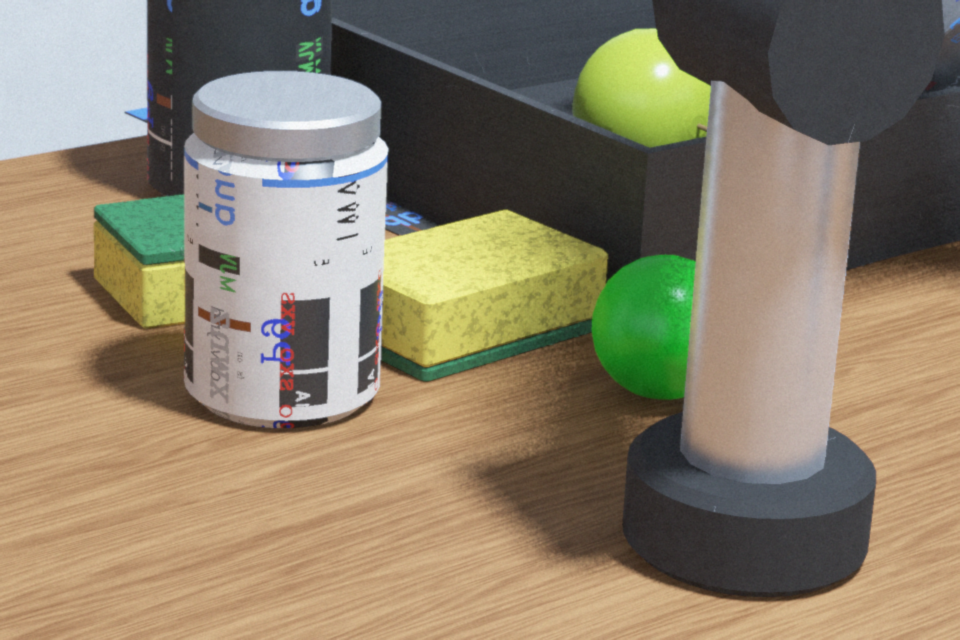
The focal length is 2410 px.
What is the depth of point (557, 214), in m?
1.05
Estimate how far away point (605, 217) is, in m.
1.03
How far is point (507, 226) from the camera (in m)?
1.02
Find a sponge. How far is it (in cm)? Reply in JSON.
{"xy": [484, 293], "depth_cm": 96.0}
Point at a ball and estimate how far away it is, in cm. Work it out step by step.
Position in the image: (647, 325)
Edge pixels: (635, 393), (646, 257)
Apparent span = √((646 − 635)² + (393 − 257)²) = 136 px
Real span ≈ 5.3 cm
Distance = focal length × real span ÷ apparent span = 2410 × 5.3 ÷ 136 = 93.9 cm
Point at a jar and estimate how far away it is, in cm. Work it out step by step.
Position in the image: (284, 248)
Edge pixels: (285, 71), (285, 427)
Apparent span = 427 − 71 = 356 px
Real span ≈ 13.5 cm
Distance = focal length × real span ÷ apparent span = 2410 × 13.5 ÷ 356 = 91.4 cm
